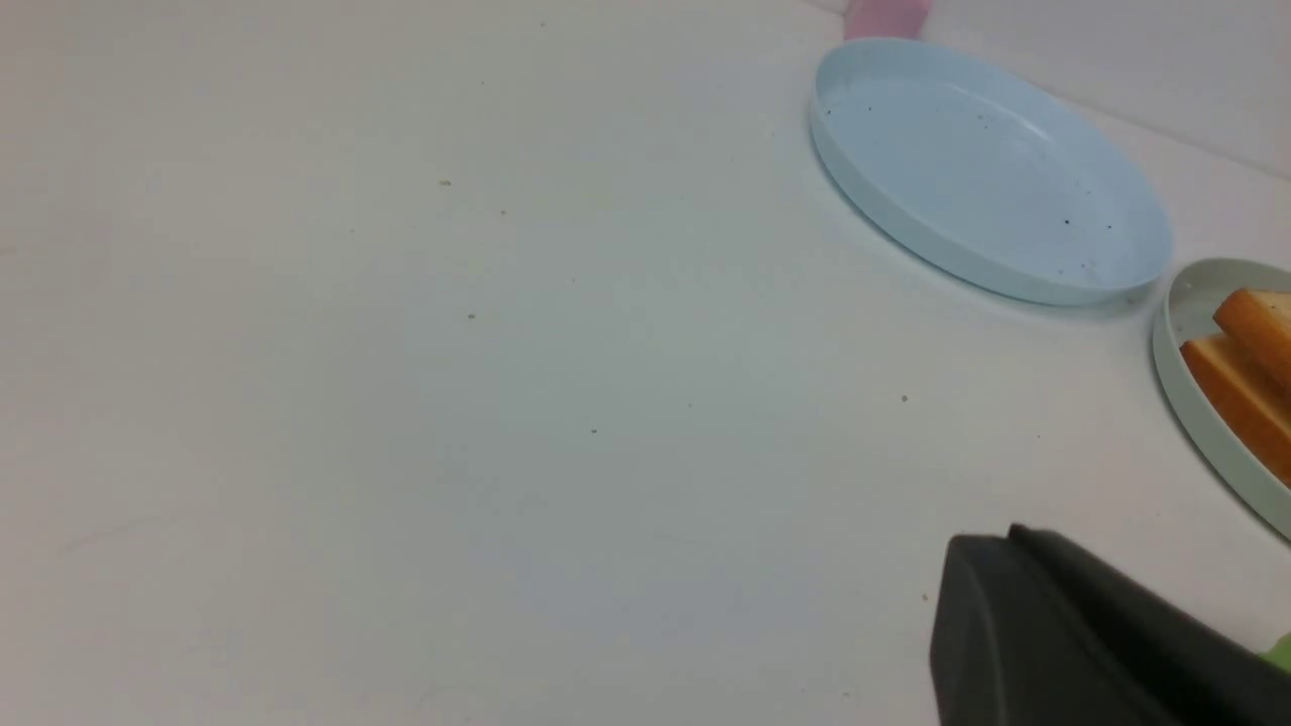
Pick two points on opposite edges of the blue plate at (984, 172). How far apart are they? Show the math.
Actual span ≈ 18.3 cm
Opposite edges: (813, 87), (1165, 271)
Apparent span = √((1165 - 813)² + (271 - 87)²) = 397 px
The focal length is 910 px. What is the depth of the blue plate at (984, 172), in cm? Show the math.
Depth = focal length × actual span / apparent span = 910 × 18.3 / 397 = 41.9 cm
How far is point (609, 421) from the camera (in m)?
0.278
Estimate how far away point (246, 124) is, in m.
0.317
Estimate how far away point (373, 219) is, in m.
0.305
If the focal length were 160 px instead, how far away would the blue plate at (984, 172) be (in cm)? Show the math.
Depth = focal length × actual span / apparent span = 160 × 18.3 / 397 = 7.4 cm
